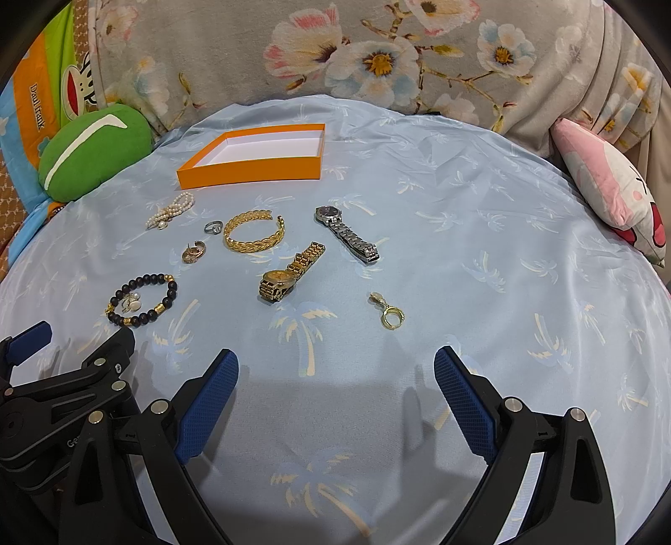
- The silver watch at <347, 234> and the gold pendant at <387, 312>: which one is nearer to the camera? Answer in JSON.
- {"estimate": "gold pendant"}
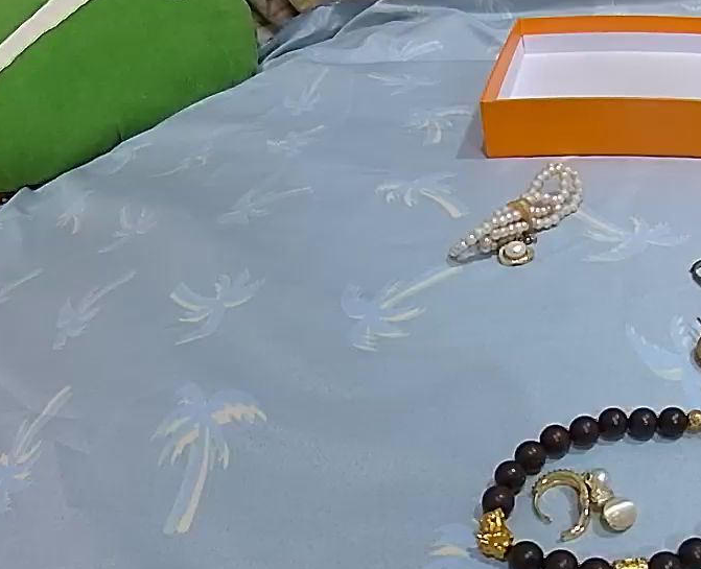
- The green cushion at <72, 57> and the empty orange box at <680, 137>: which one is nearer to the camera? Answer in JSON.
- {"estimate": "empty orange box"}
